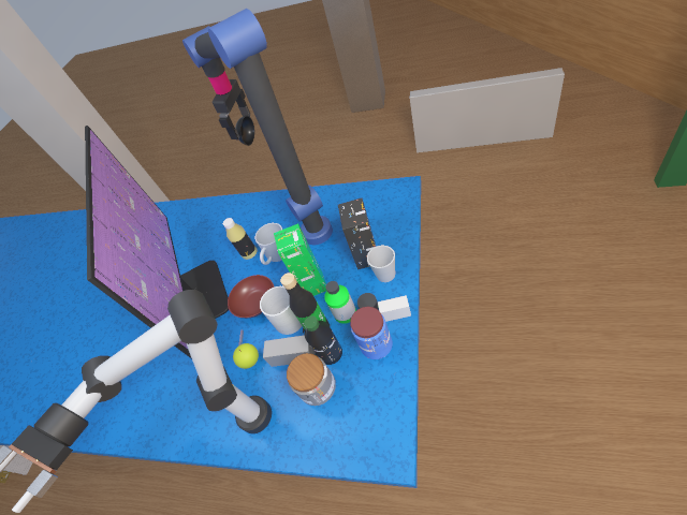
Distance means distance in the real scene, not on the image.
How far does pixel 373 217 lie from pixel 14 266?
1363 mm

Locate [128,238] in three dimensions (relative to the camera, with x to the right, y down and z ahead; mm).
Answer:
(-482, -42, 906)

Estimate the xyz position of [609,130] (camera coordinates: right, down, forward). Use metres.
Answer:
(1.530, -0.733, 2.330)

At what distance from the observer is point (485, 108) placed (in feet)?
7.573

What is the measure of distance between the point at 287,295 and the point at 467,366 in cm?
102.1

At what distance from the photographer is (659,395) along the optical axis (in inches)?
58.49

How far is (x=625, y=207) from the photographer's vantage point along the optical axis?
6.551 feet

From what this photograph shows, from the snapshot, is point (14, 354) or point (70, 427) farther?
point (14, 354)

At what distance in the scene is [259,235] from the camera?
1195 millimetres

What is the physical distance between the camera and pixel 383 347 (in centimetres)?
90.4

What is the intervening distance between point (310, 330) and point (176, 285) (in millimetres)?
421

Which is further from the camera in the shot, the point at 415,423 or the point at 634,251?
the point at 634,251

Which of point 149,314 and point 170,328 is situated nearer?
point 170,328

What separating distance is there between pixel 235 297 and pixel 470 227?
4.719ft

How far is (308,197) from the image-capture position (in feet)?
3.568

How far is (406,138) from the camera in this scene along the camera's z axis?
2732mm

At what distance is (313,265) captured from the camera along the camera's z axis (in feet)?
3.296

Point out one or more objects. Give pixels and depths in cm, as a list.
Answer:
- monitor (136, 245): 93.6 cm
- jar (310, 379): 84.8 cm
- box (300, 259): 97.3 cm
- bowl (248, 296): 114.6 cm
